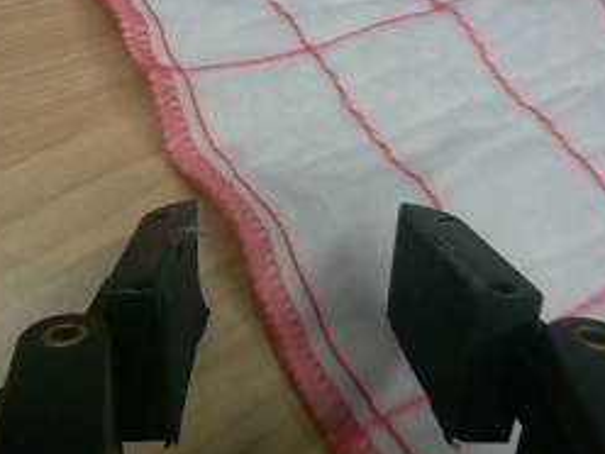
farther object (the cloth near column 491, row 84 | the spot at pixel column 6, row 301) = The cloth near column 491, row 84.
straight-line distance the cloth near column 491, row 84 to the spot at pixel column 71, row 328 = 5 inches.
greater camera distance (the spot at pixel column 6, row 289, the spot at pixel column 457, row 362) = The spot at pixel column 6, row 289.
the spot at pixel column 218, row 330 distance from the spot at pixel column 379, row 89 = 3 inches.
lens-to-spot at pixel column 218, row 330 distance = 4 inches.
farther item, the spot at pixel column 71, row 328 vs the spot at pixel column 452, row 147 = The spot at pixel column 452, row 147.
